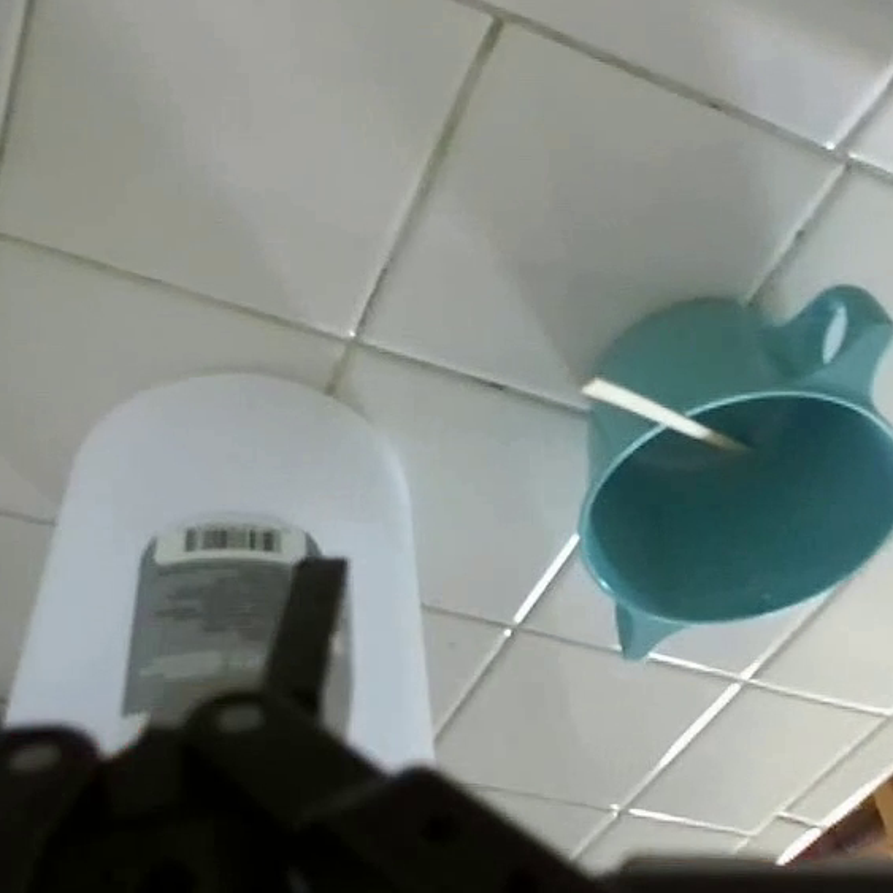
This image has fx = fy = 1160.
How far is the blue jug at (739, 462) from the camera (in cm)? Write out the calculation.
Actual size ≈ 10.2 cm
Edge pixels: (721, 298), (756, 618)
Apparent size = sqrt((756 - 721)^2 + (618 - 298)^2) = 322 px
Depth = focal length * actual size / apparent size = 1160 * 10.2 / 322 = 36.7 cm
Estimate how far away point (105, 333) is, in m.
0.362
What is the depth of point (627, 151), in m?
0.332
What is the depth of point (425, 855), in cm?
8.8
